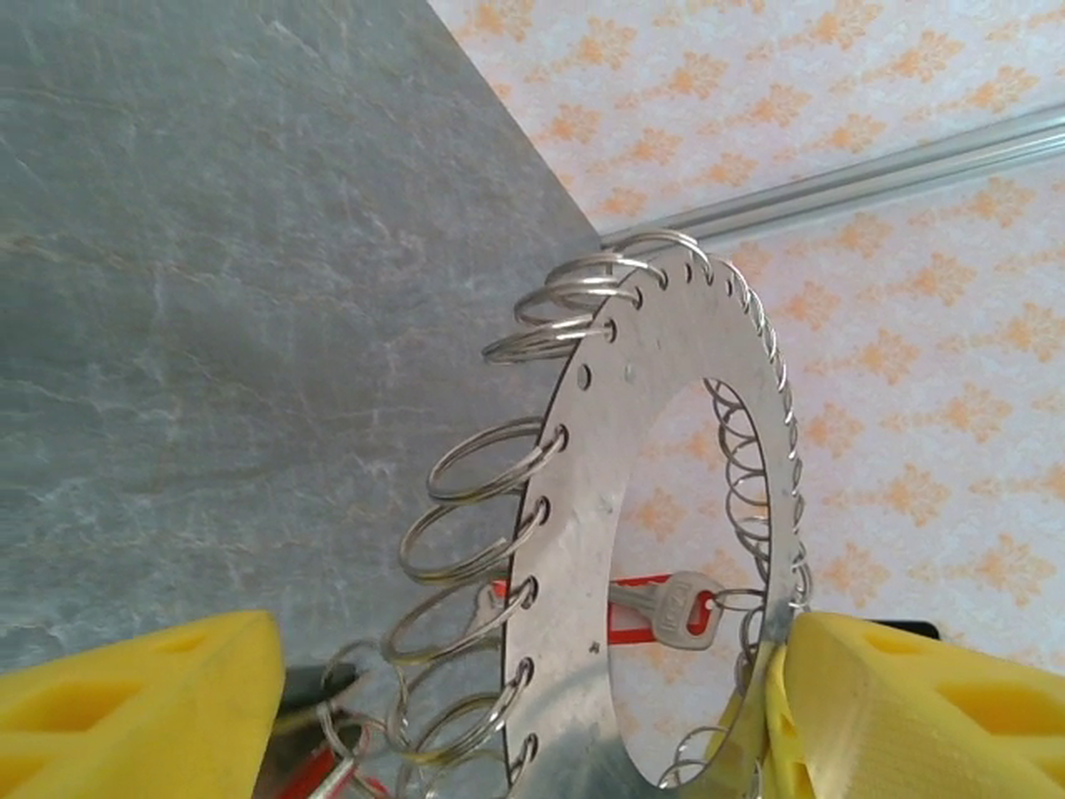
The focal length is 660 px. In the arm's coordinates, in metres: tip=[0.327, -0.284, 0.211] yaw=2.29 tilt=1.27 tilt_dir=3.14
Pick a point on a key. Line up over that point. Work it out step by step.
Key: pixel (668, 603)
Going straight down, the gripper lands at: (532, 643)
Gap right in the image ≈ 0.114 m
Gap up in the image ≈ 0.010 m
Image right, in the arm's axes = (cos(yaw), sin(yaw)) = (cos(2.29), sin(2.29)) = (-0.659, 0.752)
Image up, in the arm's axes = (-sin(yaw), cos(yaw)) = (-0.752, -0.659)
Move = gap right × image right + gap up × image up = 0.114 × (-0.659, 0.752) + 0.010 × (-0.752, -0.659) = (-0.083, 0.079) m
Target = tip + move = (0.327, -0.284) + (-0.083, 0.079) = (0.244, -0.205) m
Distance to move = √((-0.083)² + 0.079²) = 0.115 m
Lined up before the move (within 0.02 m)? 0.115 ≥ 0.02, so no
